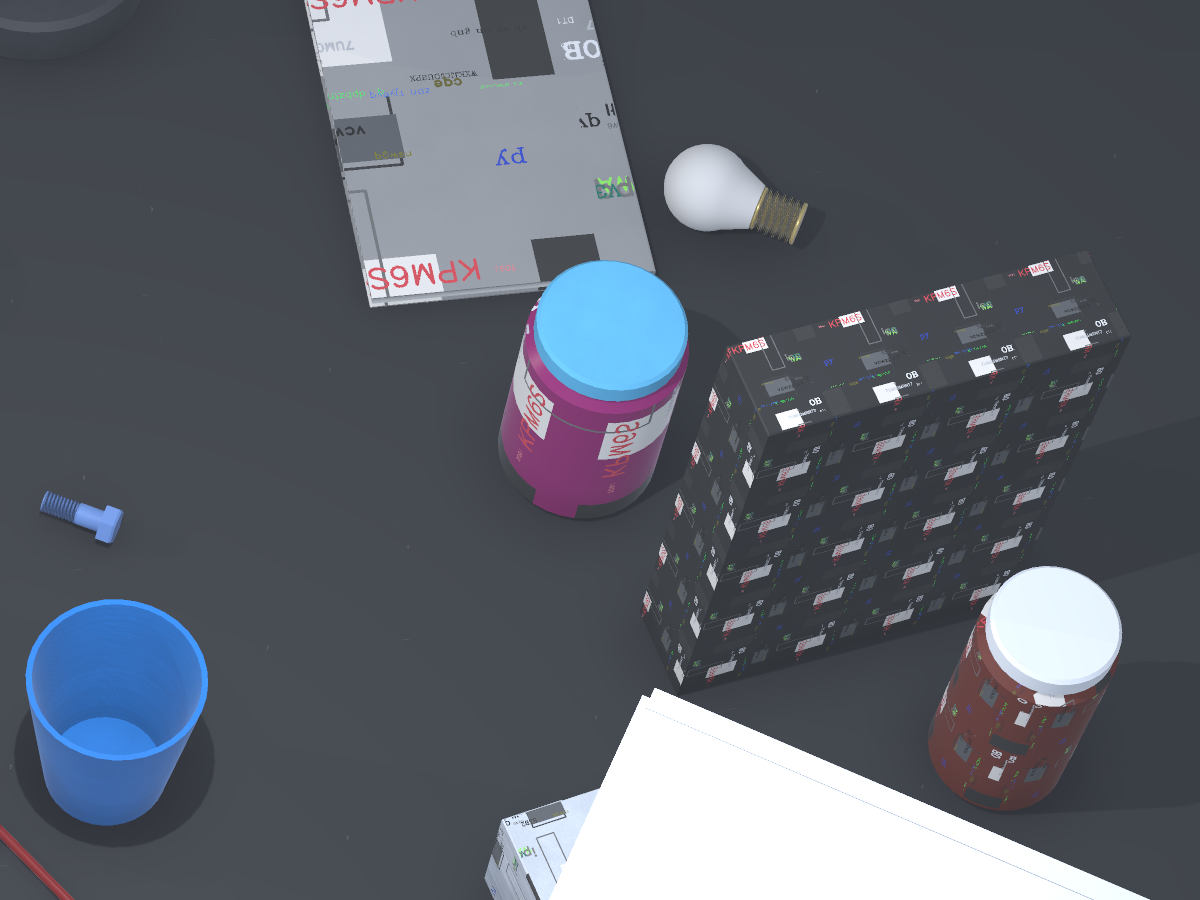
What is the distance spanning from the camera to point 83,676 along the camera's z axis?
240.5 cm

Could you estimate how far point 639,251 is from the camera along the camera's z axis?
2.63 meters

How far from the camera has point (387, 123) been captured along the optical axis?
264.9 cm

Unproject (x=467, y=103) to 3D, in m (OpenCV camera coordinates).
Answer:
(-0.075, -0.197, 2.664)

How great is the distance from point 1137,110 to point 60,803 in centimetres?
78.0

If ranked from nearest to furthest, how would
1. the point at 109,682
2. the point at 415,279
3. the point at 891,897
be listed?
the point at 891,897 < the point at 109,682 < the point at 415,279

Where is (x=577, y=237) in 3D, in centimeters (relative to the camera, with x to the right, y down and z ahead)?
(-1.3, -11.9, 262.9)

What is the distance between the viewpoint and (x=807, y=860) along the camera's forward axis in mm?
1954

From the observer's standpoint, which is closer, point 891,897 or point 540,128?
point 891,897

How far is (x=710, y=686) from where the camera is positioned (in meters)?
2.51

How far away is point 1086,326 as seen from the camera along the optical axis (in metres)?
2.33

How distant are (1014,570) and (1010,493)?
0.10 metres

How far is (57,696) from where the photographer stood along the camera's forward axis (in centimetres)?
240.0

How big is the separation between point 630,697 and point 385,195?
0.33 meters

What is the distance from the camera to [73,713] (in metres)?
2.43

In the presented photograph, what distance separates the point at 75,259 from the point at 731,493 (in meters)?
0.45

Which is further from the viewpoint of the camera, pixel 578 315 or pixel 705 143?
pixel 705 143
